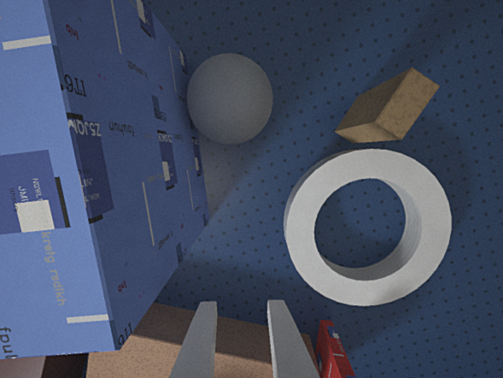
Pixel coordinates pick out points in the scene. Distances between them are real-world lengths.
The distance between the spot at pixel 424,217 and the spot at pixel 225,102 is 159 mm.
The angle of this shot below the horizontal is 82 degrees.
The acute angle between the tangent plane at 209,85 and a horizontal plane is 22 degrees.
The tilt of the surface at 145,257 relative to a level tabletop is 90 degrees.
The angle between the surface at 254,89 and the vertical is 54 degrees.
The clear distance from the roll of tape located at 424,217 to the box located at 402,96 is 5 mm.
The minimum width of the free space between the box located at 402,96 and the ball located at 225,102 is 50 mm.
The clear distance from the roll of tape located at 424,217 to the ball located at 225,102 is 46 mm.
